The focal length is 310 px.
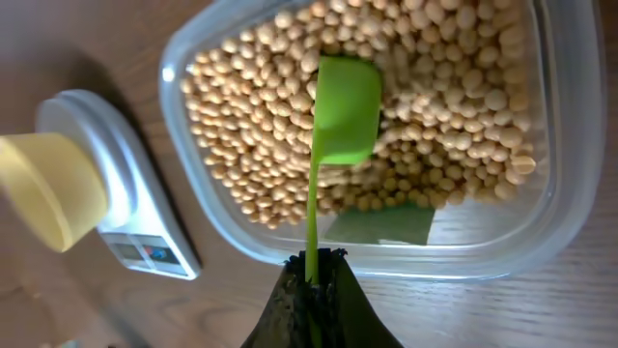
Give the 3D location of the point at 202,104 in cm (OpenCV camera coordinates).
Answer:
(-4.9, -3.2, 14.9)

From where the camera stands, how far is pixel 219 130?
15.5 centimetres

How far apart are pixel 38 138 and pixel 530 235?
356mm

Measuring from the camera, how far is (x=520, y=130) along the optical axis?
9.9cm

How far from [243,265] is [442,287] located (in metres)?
0.18

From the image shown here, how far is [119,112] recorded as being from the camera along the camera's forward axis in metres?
0.30

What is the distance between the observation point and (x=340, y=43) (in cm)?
12.1

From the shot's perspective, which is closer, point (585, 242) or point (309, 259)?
point (309, 259)

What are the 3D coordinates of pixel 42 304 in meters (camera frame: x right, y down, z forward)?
(-0.747, 0.373, 0.881)

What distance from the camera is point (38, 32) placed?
0.33 m

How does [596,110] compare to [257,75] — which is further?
[257,75]

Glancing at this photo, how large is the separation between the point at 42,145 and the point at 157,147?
9.1 cm

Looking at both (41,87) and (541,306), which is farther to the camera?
(41,87)

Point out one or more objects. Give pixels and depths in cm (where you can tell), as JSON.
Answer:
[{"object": "clear tub", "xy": [570, 145]}, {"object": "green scoop", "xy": [345, 109], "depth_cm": 11.5}, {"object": "soybeans", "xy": [250, 145], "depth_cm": 15.4}]

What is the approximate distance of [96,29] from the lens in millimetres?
275

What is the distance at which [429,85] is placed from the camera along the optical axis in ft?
0.36

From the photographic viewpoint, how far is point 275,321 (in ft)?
0.21
